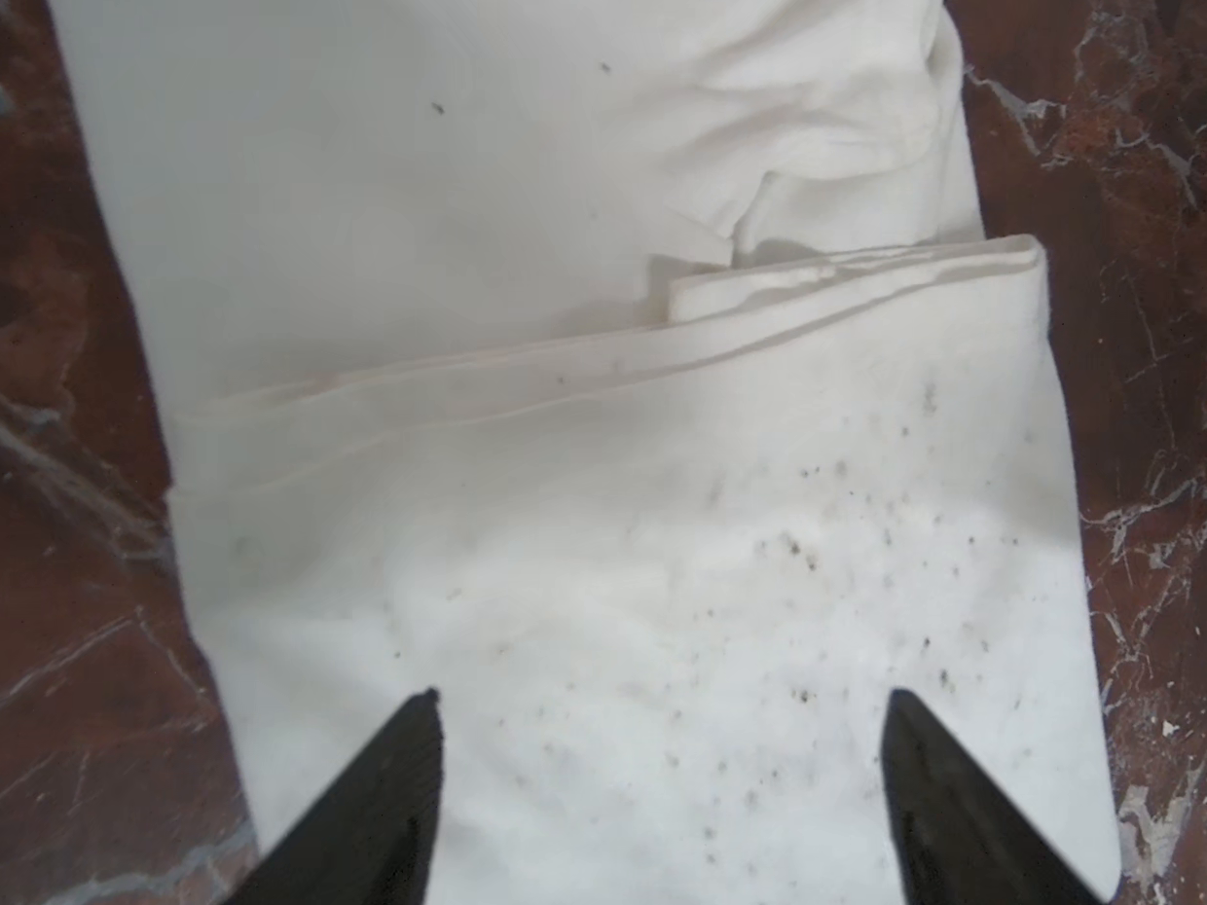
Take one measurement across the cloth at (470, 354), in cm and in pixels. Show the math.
Physical size ≈ 21.2 cm
Opposite edges: (163, 423), (980, 240)
Apparent size = √((980 - 163)² + (423 - 240)²) = 837 px
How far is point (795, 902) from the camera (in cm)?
17.0
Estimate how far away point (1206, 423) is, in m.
0.256
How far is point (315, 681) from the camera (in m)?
0.129
